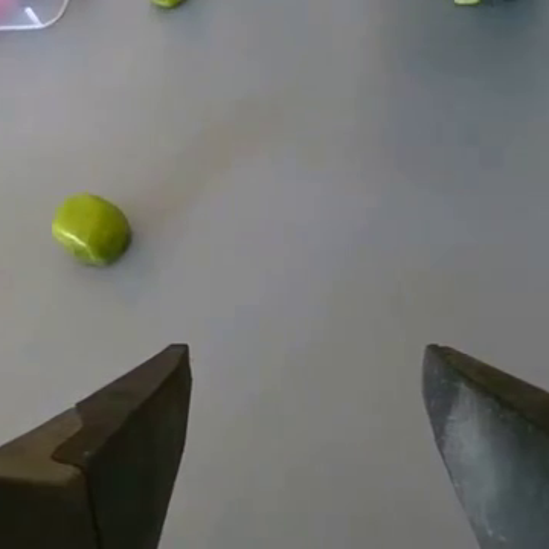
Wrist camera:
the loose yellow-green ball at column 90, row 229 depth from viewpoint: 33.3 centimetres
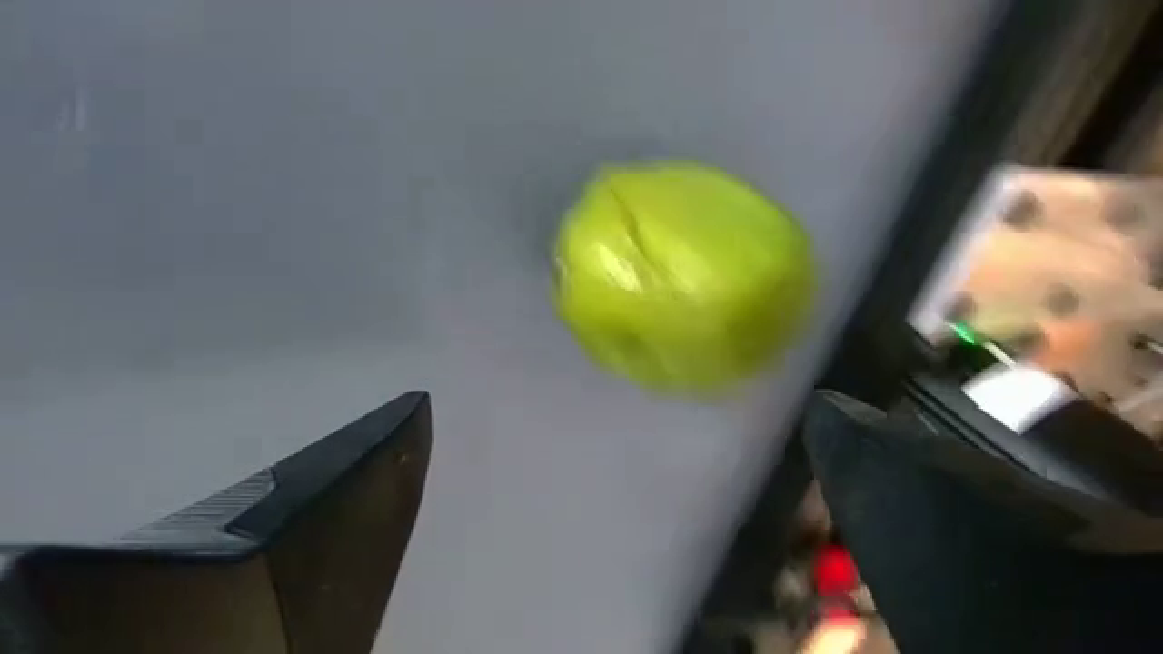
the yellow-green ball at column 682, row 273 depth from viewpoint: 11.4 centimetres
